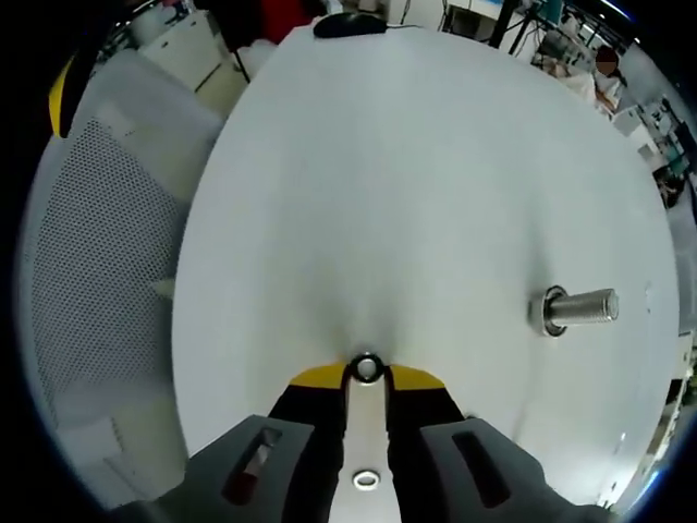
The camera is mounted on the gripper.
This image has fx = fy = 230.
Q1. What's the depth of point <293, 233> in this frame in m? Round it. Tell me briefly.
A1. Depth: 0.14 m.

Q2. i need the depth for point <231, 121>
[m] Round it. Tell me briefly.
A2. Close to 0.16 m.

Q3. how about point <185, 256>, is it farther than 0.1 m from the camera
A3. yes

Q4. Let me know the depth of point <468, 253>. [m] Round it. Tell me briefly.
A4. 0.13 m or so.

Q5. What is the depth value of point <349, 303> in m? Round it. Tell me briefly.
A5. That's 0.13 m.

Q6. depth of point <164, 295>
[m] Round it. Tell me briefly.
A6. Maybe 0.13 m.

